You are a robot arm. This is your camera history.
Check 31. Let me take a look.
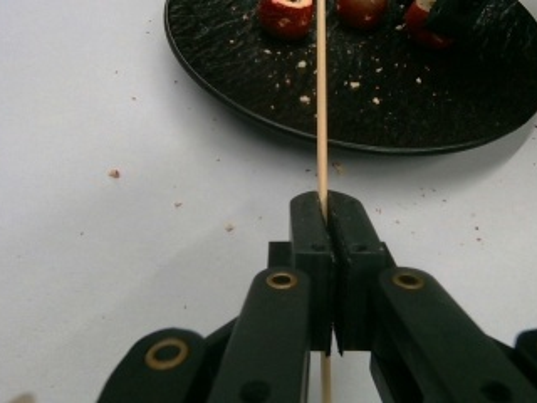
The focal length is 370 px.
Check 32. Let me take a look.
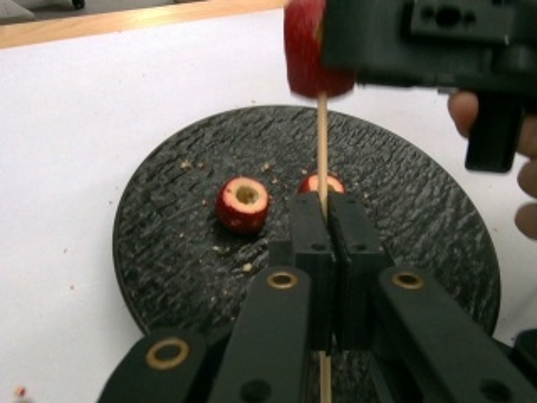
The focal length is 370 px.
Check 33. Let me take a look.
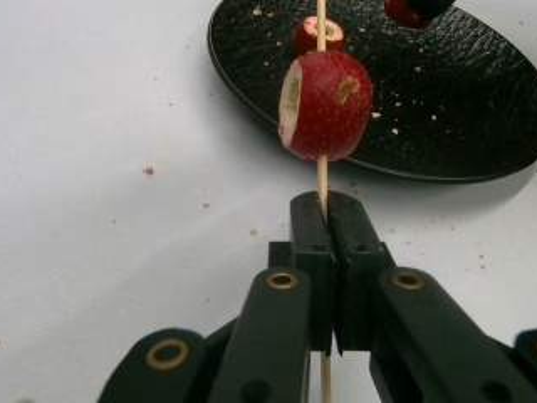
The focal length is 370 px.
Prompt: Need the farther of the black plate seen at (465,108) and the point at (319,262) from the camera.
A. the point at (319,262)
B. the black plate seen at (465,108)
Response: B

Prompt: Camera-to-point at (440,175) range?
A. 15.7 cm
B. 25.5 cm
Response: A

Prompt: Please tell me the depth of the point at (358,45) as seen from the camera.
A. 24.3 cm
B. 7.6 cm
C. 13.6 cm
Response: A

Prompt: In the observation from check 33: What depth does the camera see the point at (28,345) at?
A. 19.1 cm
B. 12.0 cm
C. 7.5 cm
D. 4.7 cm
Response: B

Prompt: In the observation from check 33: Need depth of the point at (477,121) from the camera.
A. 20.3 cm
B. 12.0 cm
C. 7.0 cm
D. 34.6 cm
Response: A

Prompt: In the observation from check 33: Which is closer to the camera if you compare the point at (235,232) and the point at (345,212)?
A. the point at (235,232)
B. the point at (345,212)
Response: B

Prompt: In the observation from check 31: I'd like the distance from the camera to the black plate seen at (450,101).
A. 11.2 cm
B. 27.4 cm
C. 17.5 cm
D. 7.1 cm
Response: C

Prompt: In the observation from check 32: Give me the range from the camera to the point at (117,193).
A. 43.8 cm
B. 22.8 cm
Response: B

